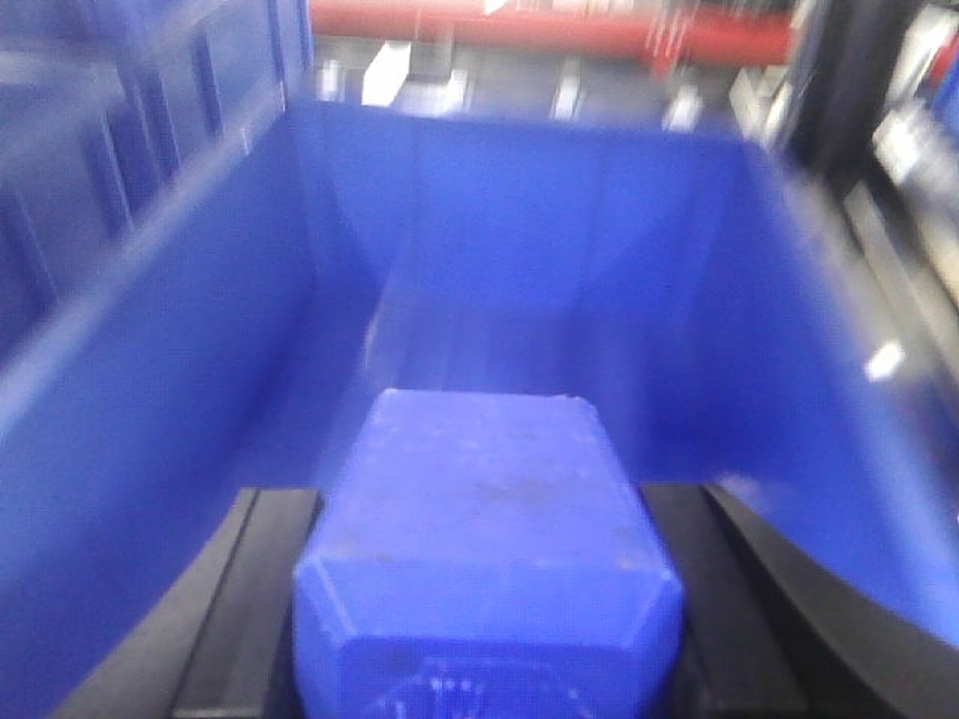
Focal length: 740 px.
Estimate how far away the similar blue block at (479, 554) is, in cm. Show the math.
Real size ≈ 3.9 cm
Edge pixels: (304, 554), (666, 554)
Apparent size = 666 - 304 = 362 px
Distance = focal length · real size / apparent size = 740 · 3.9 / 362 = 8.0 cm
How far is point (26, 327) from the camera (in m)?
0.471
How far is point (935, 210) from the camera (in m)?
0.740
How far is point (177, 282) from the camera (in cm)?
38.5
